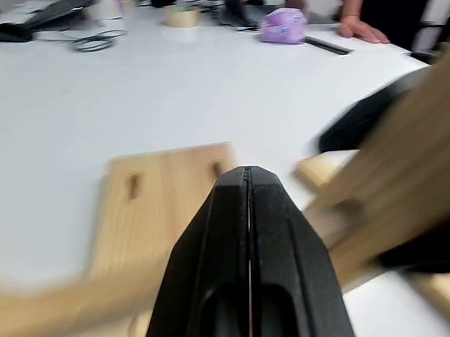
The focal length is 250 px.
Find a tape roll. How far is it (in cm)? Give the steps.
Position in the image: (188, 16)
Edge pixels: (164, 17), (199, 17)
Span in pixels = 199 − 164 = 35 px
Physical span ≈ 10.9 cm
Depth = focal length × physical span / span in pixels = 250 × 10.9 / 35 = 77.9 cm
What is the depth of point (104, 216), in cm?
21.8
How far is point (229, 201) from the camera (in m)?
0.071
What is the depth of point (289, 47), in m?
0.725
